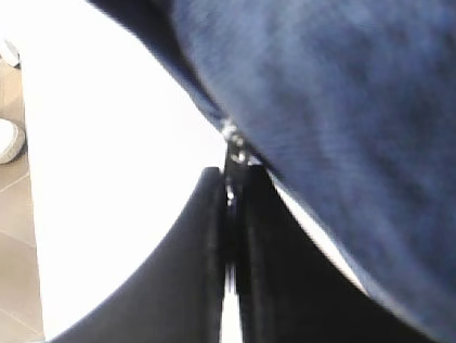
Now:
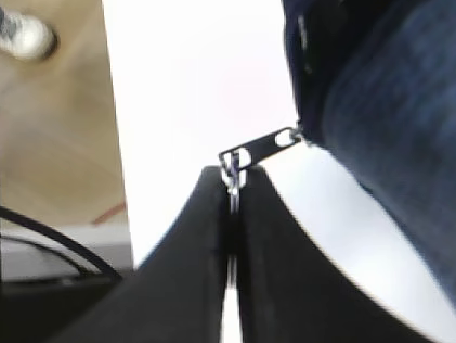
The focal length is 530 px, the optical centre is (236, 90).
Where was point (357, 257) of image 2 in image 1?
hidden
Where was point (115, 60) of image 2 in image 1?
[31, 127]
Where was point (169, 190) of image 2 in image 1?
[86, 266]
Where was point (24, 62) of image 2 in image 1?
out of view
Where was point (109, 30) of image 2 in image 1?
[27, 97]
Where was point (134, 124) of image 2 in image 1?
[50, 194]
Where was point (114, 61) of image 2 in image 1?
[30, 128]
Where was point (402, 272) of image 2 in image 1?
hidden
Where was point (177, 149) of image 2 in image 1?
[95, 216]
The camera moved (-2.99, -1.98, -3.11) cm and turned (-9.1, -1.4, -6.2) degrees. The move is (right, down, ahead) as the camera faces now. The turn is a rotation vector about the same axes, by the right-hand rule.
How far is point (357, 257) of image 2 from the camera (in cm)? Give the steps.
Match in image 1: hidden, so can't triangulate
Estimated depth ≈ 21.7 cm
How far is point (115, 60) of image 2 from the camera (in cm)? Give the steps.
Match in image 1: (31, 127)
Lens distortion: small
With the camera's turn undone = (31, 127) rotated by (9.1, 1.4, 6.2) degrees = (47, 21)
Disparity in x = 47 − 115 = -68 px
Pixels from centre = 47 − 236 = -189 px
Depth = (focal length × move right − pixels from centre × move ahead) / disparity = (530 × (-2.99) − (-189) × (-3.11)) / (-68) = (-1584.7 − 587.79) / (-68) = -2172.49 / (-68) = 31.9 cm
